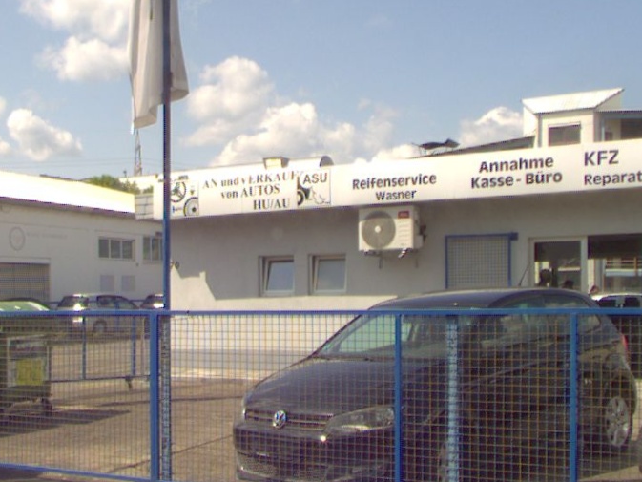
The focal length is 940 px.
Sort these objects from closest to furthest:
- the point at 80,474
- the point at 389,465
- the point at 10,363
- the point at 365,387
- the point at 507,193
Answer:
1. the point at 365,387
2. the point at 389,465
3. the point at 80,474
4. the point at 10,363
5. the point at 507,193

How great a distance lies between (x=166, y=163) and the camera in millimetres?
6237

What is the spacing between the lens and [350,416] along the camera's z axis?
5889 mm

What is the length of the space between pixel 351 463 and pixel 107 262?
99.5 feet

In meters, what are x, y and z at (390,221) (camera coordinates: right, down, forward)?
(1.04, -0.27, 14.97)

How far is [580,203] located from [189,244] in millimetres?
6744

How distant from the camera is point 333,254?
1597 cm

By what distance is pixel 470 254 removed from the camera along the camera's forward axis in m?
15.0

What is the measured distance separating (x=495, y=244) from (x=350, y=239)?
2374mm

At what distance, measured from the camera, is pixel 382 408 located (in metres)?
6.03

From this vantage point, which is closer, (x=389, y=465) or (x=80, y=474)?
(x=389, y=465)

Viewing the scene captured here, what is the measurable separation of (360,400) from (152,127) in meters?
2.33

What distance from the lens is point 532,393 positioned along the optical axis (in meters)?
5.23

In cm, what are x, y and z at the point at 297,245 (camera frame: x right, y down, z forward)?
(-43, 9, 1619)

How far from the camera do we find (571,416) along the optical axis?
510 cm

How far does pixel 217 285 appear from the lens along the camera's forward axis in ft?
55.2

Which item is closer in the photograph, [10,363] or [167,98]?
[167,98]

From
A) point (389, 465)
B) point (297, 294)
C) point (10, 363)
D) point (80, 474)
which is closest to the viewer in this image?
point (389, 465)

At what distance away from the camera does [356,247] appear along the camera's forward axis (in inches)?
621

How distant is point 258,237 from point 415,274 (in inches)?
115

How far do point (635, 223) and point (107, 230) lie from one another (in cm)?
2457

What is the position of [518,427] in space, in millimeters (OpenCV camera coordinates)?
(1042, 968, 5150)

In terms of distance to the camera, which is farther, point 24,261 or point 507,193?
point 24,261
